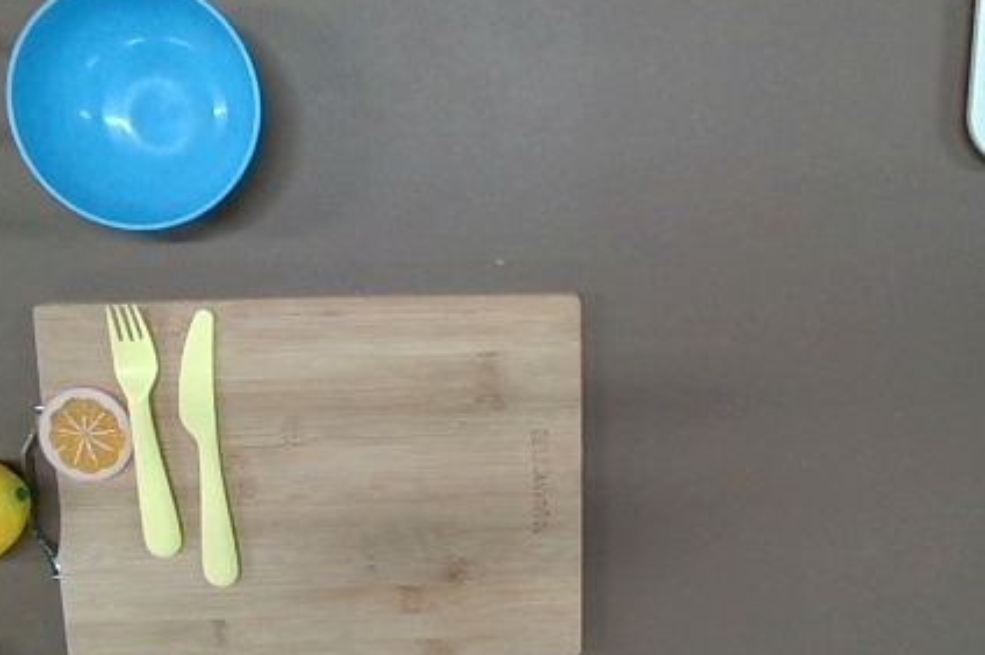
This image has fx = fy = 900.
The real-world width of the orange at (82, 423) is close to 0.05 meters.
